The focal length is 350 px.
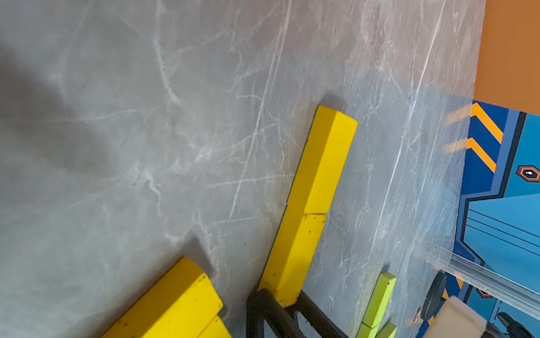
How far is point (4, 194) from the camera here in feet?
0.364

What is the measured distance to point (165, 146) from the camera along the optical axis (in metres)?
0.142

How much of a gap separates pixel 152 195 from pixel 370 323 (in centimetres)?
36.1

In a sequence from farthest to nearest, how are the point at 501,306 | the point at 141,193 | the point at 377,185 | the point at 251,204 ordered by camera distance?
the point at 501,306
the point at 377,185
the point at 251,204
the point at 141,193

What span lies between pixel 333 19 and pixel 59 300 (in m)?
0.171

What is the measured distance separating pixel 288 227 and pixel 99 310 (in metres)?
0.104

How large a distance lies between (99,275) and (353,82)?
172mm

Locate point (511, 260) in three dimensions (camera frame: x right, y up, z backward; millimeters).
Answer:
(591, -210, -785)

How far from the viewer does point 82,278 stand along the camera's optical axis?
13.6 centimetres

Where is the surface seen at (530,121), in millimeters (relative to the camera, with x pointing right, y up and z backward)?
(404, 69, -493)

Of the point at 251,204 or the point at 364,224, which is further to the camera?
the point at 364,224

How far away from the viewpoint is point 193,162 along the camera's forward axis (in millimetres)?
155

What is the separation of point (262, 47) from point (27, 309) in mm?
124

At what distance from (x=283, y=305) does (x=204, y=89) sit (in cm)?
14.1

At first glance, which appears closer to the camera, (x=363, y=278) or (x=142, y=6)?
(x=142, y=6)

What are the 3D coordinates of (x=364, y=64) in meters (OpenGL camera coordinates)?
(0.065, 0.067, -0.233)

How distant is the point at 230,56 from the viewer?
0.493 feet

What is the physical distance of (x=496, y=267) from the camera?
0.847 meters

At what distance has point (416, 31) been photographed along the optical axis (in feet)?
0.914

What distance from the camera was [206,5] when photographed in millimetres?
135

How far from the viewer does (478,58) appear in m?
0.462

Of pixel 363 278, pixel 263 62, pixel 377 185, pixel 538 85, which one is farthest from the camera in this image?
pixel 538 85

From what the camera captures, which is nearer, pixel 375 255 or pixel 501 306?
pixel 375 255
